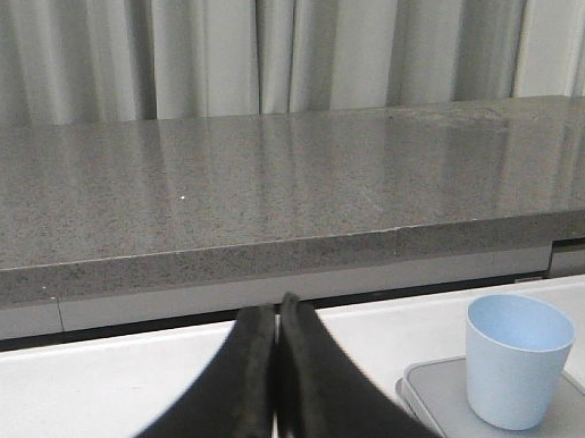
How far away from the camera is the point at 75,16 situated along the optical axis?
3.458ft

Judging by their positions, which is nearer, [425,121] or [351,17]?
[425,121]

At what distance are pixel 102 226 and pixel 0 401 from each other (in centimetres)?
21.1

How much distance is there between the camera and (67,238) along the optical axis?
0.617 meters

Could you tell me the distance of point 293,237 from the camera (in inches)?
24.13

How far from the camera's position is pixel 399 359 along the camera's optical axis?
57.3cm

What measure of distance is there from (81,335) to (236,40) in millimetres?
713

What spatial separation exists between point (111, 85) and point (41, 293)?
65.0 centimetres

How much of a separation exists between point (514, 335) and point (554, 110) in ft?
2.815

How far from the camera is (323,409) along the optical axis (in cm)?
7.8

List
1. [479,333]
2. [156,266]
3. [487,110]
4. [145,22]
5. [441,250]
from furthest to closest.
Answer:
[487,110] → [145,22] → [441,250] → [156,266] → [479,333]

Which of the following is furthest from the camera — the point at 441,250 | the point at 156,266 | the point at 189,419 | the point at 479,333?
the point at 441,250

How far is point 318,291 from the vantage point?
2.153 feet

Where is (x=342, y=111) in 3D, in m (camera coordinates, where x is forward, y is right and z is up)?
(1.190, 0.106, 0.229)

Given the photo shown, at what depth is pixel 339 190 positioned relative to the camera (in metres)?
0.746

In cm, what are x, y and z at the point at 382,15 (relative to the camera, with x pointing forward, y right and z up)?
(117.8, 18.8, 42.8)

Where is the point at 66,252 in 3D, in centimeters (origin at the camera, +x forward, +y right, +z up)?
(58.5, -23.9, -3.5)

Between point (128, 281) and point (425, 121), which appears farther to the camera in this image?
point (425, 121)

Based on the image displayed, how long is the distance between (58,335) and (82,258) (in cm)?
9.7

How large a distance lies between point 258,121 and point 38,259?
62.0 cm

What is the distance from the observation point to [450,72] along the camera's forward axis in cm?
125.9

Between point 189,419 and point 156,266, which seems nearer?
point 189,419

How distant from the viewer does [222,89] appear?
1151 mm
